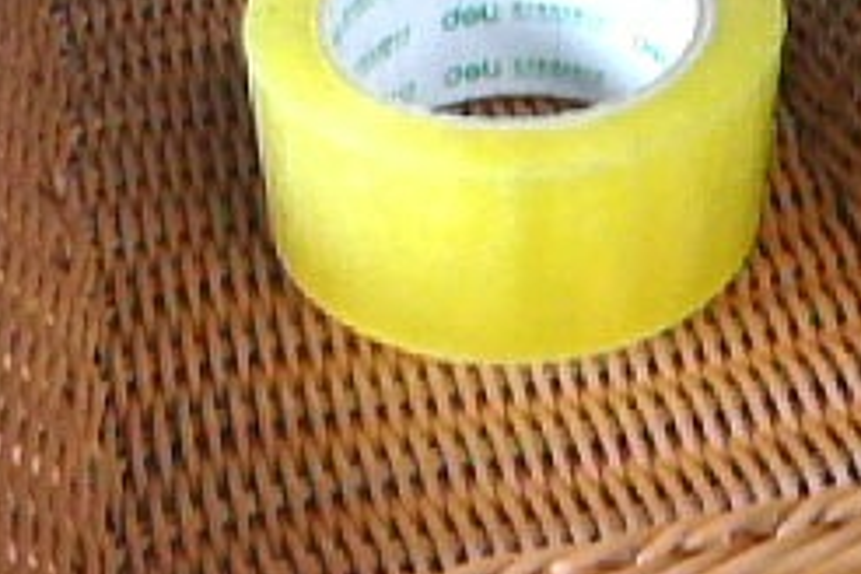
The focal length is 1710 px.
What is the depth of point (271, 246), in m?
0.382
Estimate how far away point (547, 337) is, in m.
0.345
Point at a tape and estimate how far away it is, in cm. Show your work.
Position in the image: (544, 236)
Opposite edges: (257, 117), (771, 117)
Size in the image = 771 − 257 = 514 px
Actual size ≈ 10.1 cm
Distance from the camera = focal length × actual size ÷ size in the image = 1710 × 10.1 ÷ 514 = 33.6 cm
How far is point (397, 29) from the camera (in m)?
0.380
